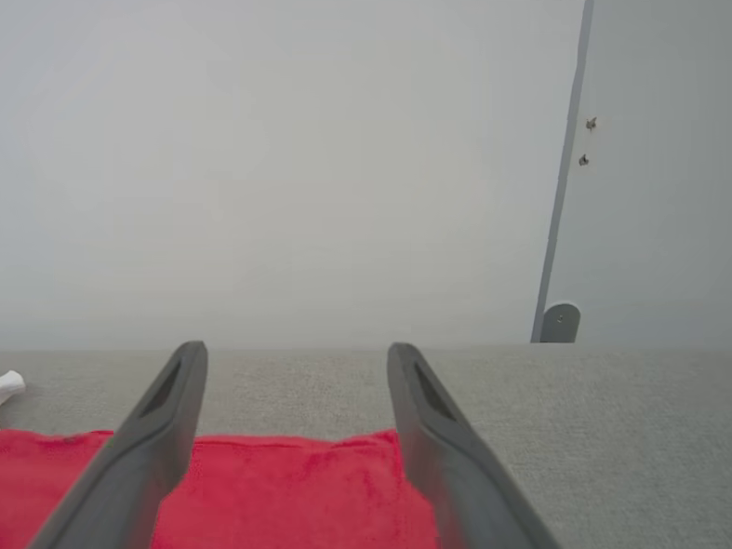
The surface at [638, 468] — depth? Somewhere near 27.0 centimetres.
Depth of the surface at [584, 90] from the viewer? Around 51.3 centimetres.
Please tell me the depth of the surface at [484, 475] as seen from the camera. Maybe 7.2 centimetres.
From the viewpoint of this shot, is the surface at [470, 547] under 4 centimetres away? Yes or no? no
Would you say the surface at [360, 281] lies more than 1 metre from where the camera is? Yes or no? no
